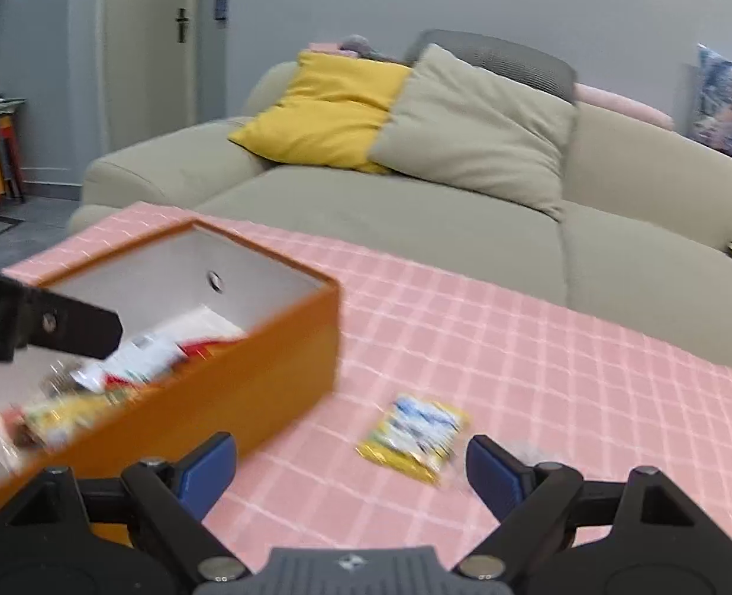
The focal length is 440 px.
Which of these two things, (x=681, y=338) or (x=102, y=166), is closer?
(x=681, y=338)

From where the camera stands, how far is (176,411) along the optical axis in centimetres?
24.4

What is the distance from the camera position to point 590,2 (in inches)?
39.59

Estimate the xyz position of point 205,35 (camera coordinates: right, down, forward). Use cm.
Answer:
(-102.5, -174.3, 241.4)

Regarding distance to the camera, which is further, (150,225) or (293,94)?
(293,94)

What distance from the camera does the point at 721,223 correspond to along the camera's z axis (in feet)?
3.135

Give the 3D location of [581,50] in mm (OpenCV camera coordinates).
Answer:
(660, -773, 1096)

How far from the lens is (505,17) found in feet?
3.710

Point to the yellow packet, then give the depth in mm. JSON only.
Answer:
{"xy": [413, 431], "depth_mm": 352}

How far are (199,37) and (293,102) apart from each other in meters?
2.026

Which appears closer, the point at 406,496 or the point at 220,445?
the point at 220,445

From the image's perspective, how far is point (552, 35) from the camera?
1.108 meters

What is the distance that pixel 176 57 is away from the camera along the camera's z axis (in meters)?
2.394

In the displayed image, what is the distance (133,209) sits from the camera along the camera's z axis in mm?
777

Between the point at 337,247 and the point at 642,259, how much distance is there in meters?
0.605

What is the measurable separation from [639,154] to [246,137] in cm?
105.1

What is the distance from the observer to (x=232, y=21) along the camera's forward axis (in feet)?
4.611

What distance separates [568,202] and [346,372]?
85.3cm
